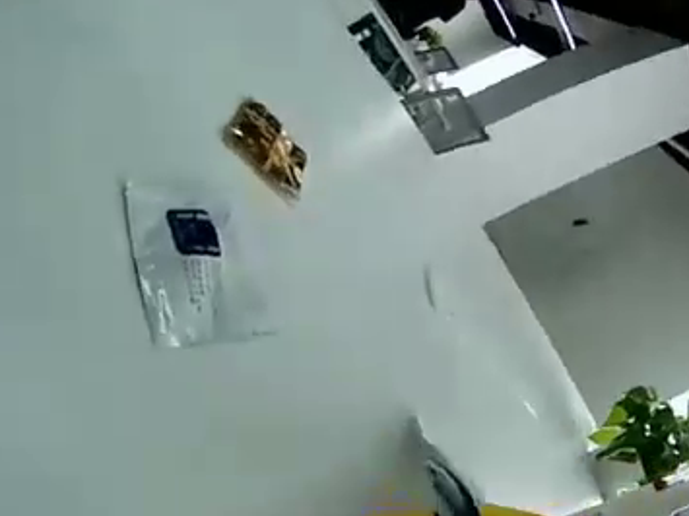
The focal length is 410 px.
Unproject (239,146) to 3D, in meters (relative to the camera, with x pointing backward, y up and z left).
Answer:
(-0.230, 0.065, 0.064)

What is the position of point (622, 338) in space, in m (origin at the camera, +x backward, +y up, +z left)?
(-2.277, -0.512, -1.857)

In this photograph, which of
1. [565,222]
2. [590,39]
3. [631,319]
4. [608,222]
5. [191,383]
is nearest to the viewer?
[191,383]

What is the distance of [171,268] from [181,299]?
0.013 m

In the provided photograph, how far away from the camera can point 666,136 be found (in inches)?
90.62

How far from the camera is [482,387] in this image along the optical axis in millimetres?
379

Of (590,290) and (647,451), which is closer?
(647,451)

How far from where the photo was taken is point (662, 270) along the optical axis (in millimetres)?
2367

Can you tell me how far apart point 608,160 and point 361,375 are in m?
3.083

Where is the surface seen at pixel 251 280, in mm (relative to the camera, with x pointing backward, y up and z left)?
(-185, -9, 43)

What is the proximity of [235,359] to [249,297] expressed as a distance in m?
0.033

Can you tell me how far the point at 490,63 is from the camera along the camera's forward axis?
5279 mm

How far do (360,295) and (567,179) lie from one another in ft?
9.706

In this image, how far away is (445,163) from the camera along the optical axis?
2.709m

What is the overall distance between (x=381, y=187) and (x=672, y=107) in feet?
9.972

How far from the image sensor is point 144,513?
0.291 ft

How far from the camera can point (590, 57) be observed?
7.823ft

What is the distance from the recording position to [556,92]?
7.600ft

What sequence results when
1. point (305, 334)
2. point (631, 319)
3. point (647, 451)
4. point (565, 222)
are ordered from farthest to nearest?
point (565, 222) > point (631, 319) > point (647, 451) > point (305, 334)

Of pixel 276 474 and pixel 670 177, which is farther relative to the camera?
pixel 670 177

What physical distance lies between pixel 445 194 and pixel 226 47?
1.817 ft

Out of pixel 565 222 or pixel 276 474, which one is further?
pixel 565 222

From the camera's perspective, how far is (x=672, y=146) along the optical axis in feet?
9.811
